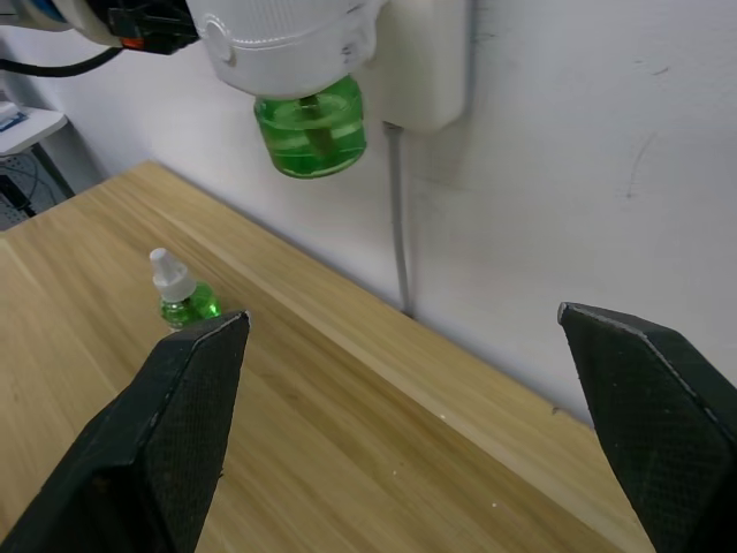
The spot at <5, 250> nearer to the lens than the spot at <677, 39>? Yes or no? No.
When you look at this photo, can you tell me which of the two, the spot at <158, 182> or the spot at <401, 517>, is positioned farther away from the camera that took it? The spot at <158, 182>, I'd say.
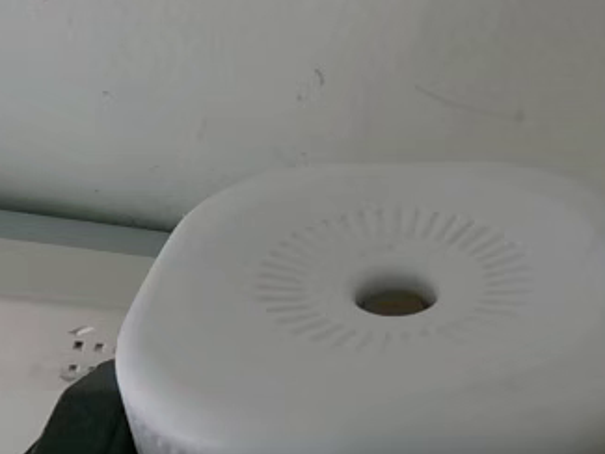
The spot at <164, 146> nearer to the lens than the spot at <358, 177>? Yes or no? No.
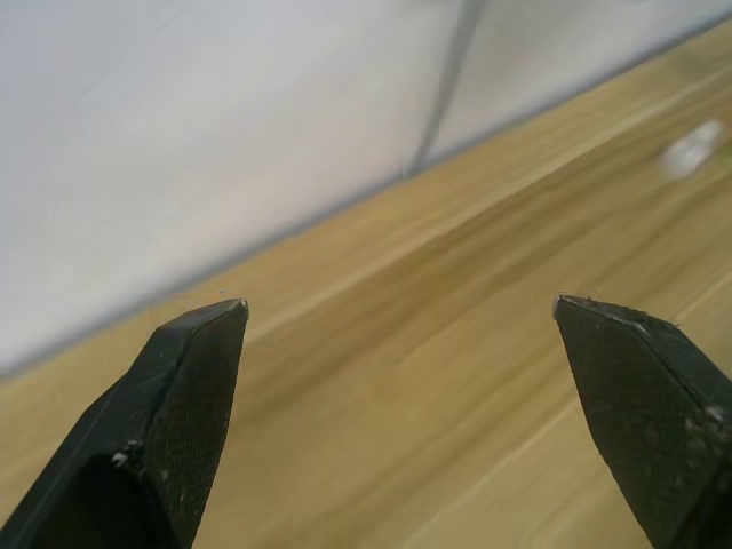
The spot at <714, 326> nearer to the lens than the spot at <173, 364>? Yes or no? No.
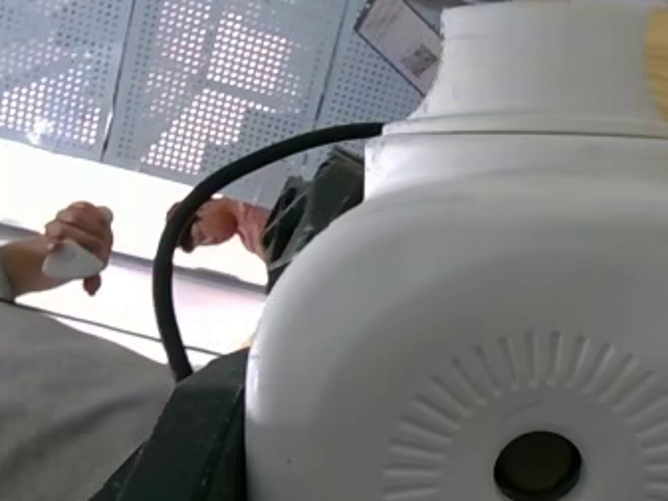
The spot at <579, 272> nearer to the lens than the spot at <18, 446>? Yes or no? Yes.
